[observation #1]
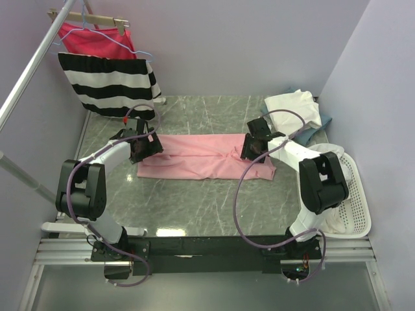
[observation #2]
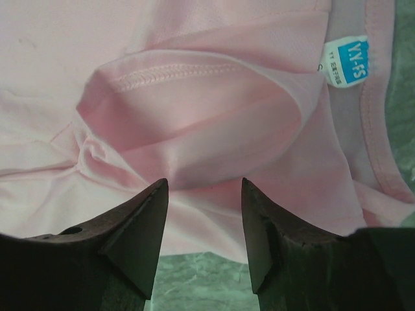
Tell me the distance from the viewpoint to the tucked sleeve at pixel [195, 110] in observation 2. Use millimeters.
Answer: 157 mm.
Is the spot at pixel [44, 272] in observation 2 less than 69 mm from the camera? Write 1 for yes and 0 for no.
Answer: 1
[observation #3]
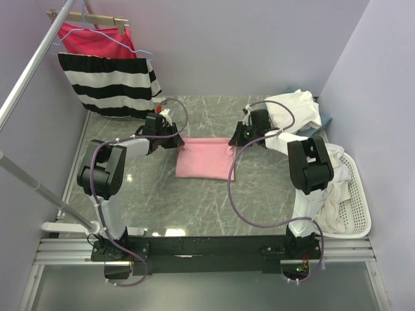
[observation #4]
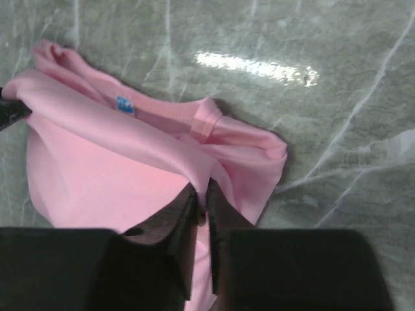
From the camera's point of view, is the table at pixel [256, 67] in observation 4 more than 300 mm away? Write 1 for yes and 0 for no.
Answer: 0
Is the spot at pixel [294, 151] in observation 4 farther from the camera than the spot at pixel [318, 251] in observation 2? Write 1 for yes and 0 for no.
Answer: 1
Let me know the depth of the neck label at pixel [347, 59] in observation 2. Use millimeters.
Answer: 136 mm.
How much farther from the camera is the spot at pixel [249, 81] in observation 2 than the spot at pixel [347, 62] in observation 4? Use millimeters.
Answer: 21 mm.
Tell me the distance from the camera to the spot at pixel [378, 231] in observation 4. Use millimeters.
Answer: 130 mm.
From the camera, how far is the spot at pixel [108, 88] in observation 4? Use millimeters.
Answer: 215 mm.
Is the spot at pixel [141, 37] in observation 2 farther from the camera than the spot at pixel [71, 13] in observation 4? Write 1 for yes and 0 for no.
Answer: 0
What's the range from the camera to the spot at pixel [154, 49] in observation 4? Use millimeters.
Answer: 186 mm.
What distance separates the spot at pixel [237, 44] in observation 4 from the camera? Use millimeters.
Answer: 152 mm.
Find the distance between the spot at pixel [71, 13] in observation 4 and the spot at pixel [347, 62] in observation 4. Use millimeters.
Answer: 238 mm.
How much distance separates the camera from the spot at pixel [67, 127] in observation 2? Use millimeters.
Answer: 185 mm.
